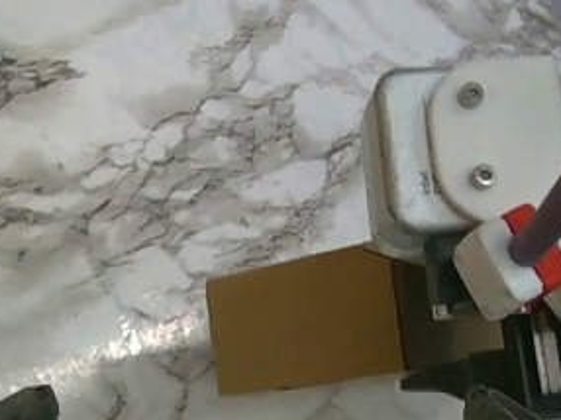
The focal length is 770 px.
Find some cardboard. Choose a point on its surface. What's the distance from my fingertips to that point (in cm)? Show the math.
Where the fingertips would meet: at (256, 404), depth ≈ 14.9 cm
Cardboard: at (338, 316), depth ≈ 29.9 cm
Ahead = object depth − fingertip depth = 29.9 − 14.9 = 15.0 cm
Right of the fingertips ≈ 2.5 cm
Down from the fingertips ≈ -1.5 cm
Total distance = √(ahead² + right² + down²) = √(15.0² + 2.5² + (-1.5)²) = 15.3 cm
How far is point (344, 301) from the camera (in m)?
0.298
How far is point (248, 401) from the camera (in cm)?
40.4
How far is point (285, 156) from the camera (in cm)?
47.9
